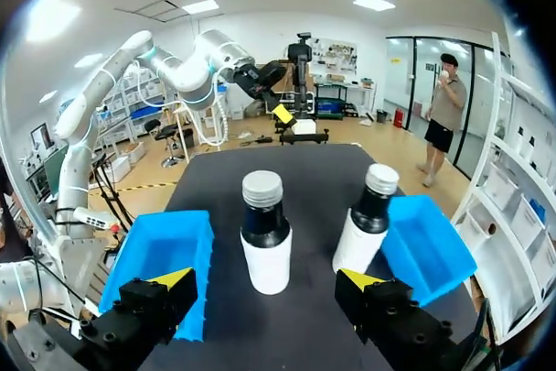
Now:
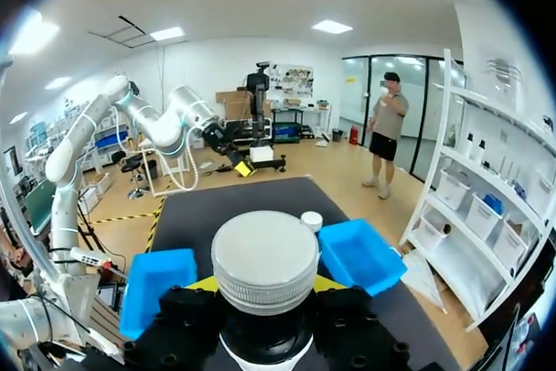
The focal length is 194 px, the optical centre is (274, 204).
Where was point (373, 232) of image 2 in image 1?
[438, 212]
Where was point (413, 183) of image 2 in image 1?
[457, 176]
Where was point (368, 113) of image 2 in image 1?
[414, 96]
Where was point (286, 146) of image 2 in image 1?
[329, 121]
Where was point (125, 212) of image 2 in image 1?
[157, 179]
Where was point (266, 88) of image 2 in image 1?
[309, 59]
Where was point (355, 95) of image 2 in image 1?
[400, 76]
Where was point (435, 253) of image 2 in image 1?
[477, 254]
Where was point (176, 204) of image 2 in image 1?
[203, 165]
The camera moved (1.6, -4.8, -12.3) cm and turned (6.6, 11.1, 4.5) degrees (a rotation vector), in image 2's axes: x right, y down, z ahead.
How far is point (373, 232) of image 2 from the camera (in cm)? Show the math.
Match in image 1: (438, 212)
Lens distortion: too large to triangulate
Depth by eye ≈ 50.7 cm
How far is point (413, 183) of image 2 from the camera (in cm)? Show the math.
Match in image 1: (457, 176)
Lens distortion: too large to triangulate
Depth by eye ≈ 268.0 cm
